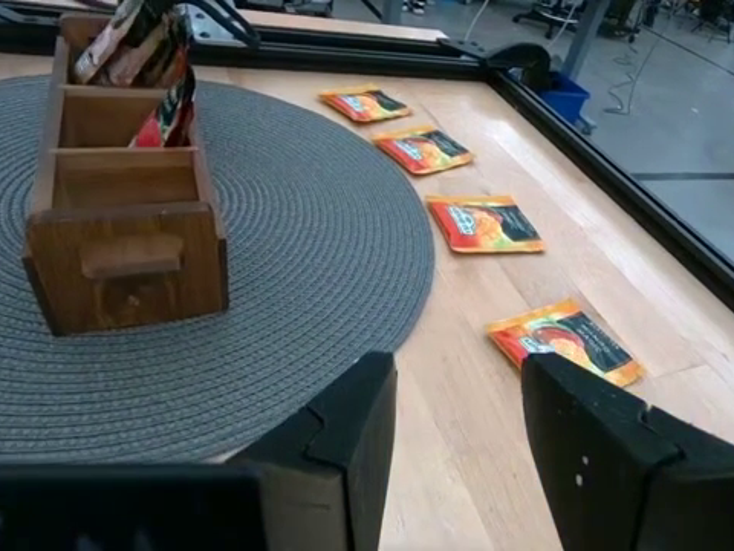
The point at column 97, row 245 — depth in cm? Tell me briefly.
The depth is 21.5 cm.
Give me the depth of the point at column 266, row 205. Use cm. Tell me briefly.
I'd say 33.8 cm.
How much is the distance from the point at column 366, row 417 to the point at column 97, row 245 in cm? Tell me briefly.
That's roughly 18.6 cm.
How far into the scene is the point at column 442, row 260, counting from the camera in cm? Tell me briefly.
It's about 32.5 cm away.
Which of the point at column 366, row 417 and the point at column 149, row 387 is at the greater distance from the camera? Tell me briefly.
The point at column 149, row 387.
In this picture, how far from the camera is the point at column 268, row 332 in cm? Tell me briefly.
It's roughly 25.8 cm from the lens.
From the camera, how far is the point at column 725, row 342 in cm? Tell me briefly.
30.7 cm from the camera.
